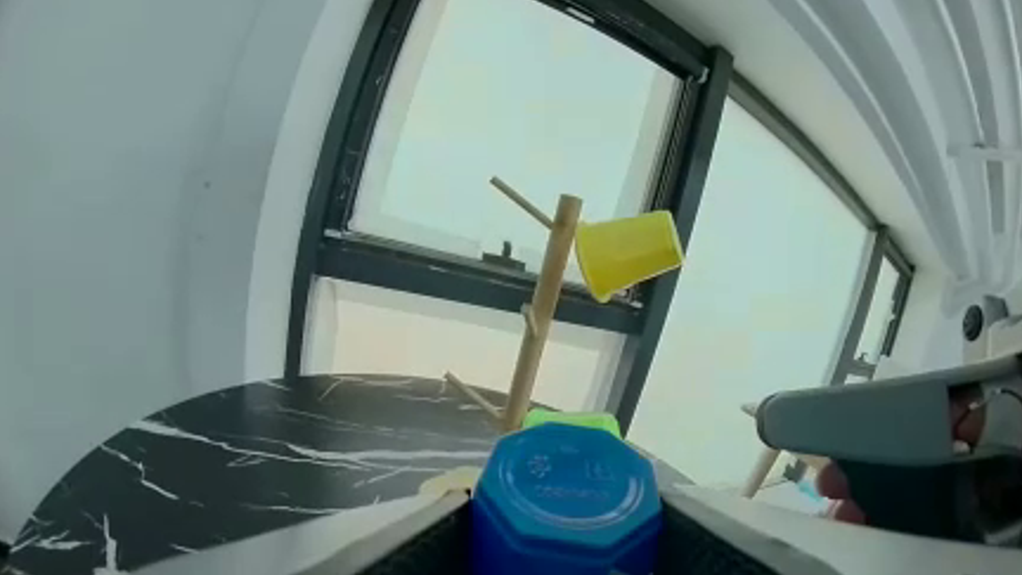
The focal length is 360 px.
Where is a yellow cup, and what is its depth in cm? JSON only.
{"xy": [623, 252], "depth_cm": 28.0}
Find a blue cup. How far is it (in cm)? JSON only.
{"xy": [566, 500], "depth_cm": 9.4}
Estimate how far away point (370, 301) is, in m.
0.793
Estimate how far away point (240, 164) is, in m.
0.358
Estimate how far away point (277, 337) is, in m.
0.585
